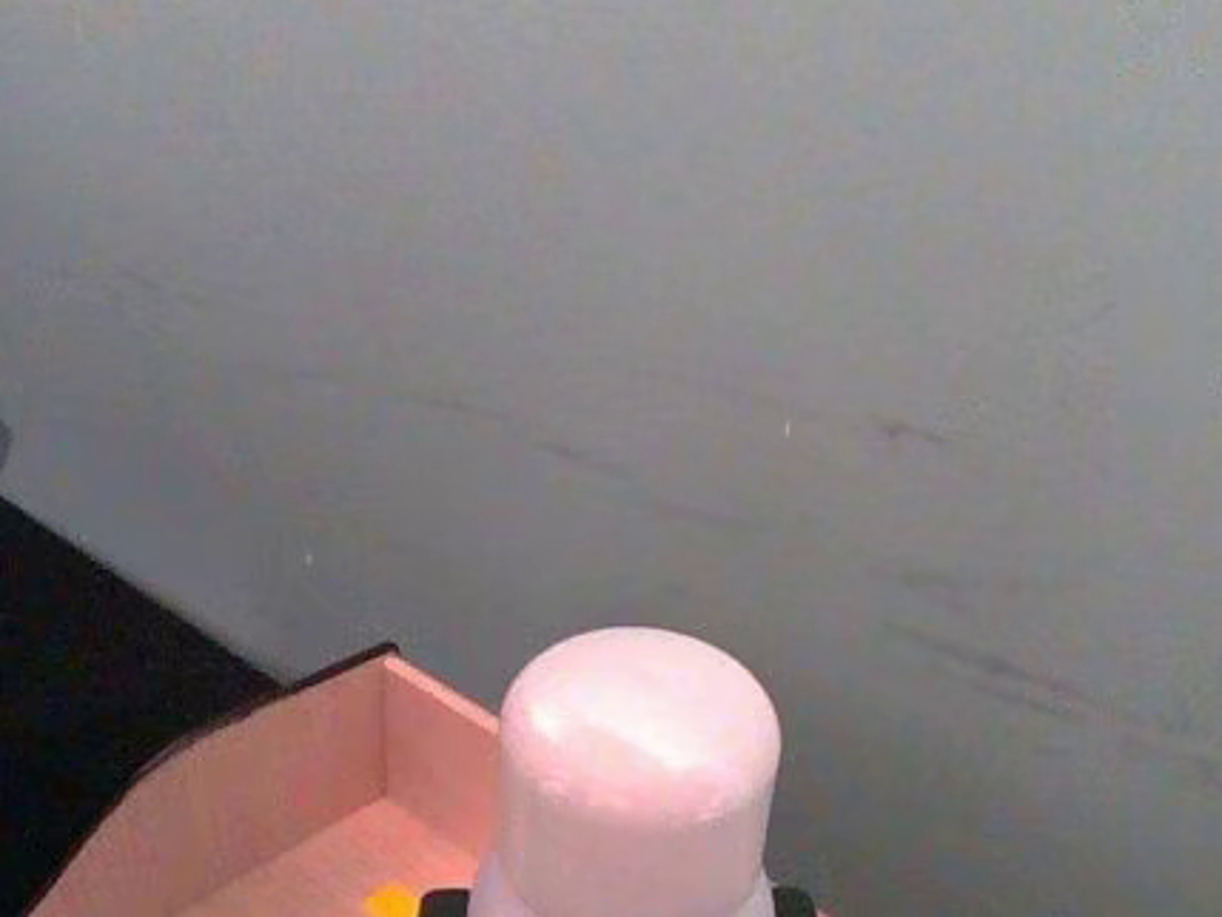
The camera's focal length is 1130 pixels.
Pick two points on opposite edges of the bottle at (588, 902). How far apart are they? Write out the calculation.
Physical size ~ 3.8 cm
Edge pixels: (471, 899), (770, 908)
Size in pixels = sqrt((770 - 471)**2 + (908 - 899)**2) = 299 px
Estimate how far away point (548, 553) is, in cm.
41.9
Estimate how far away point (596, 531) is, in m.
0.398
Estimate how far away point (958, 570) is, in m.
0.311
